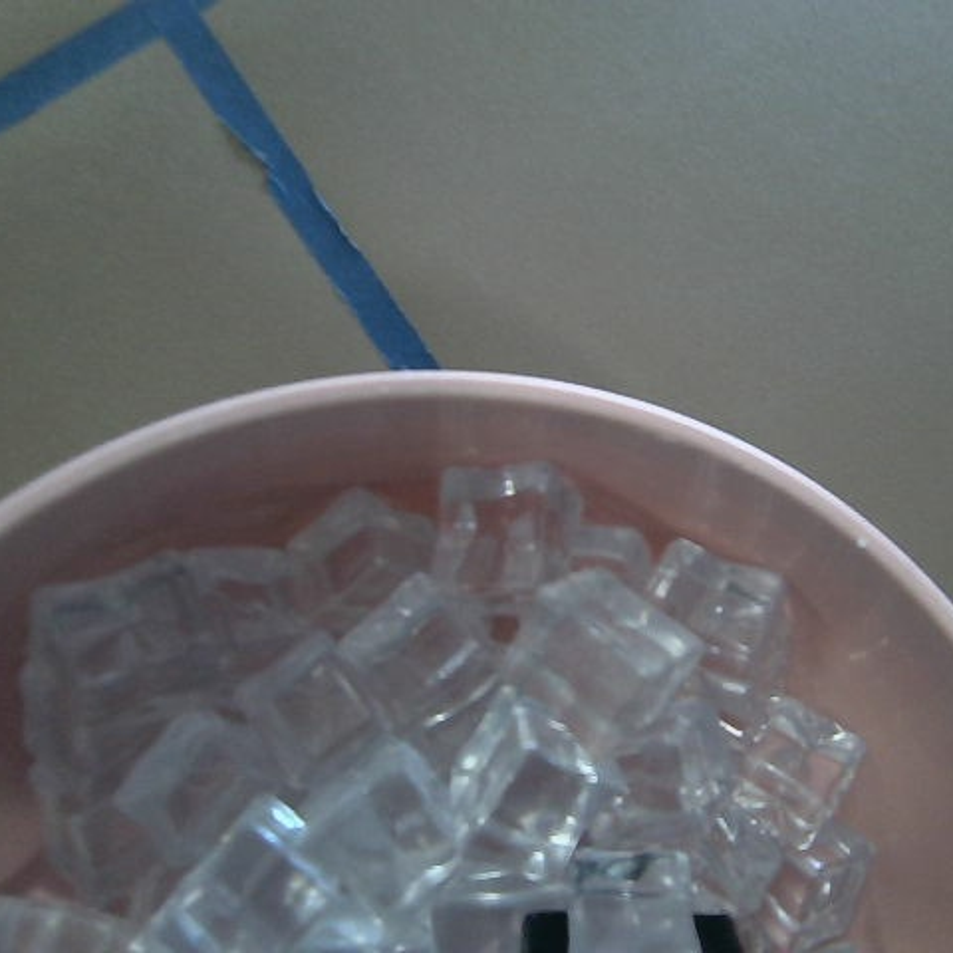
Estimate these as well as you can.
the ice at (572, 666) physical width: 2.8 centimetres
